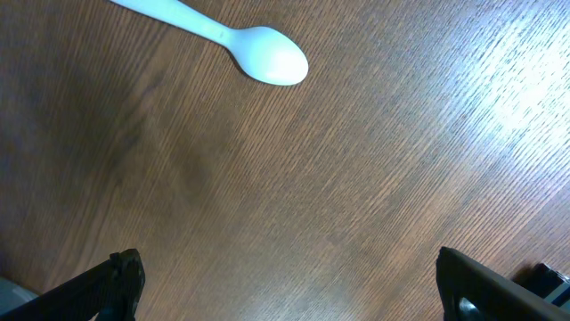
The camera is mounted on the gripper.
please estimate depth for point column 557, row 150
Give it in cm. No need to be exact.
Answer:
approx. 19 cm
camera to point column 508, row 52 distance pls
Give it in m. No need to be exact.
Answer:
approx. 0.18 m
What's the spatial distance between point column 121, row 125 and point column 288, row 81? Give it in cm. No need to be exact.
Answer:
approx. 14 cm
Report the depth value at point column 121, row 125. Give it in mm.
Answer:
approx. 225 mm
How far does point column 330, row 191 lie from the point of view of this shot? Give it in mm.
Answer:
approx. 221 mm
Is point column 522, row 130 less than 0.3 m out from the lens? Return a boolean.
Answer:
true
